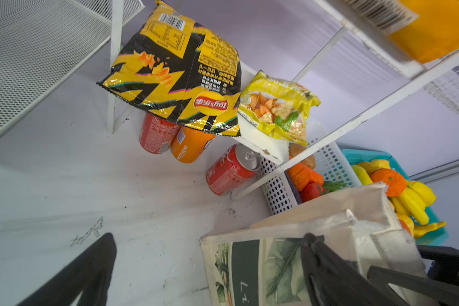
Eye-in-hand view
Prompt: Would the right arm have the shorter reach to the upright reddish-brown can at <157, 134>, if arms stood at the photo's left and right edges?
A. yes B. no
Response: B

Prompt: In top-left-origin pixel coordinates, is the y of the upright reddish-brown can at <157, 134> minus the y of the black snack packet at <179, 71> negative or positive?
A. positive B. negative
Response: A

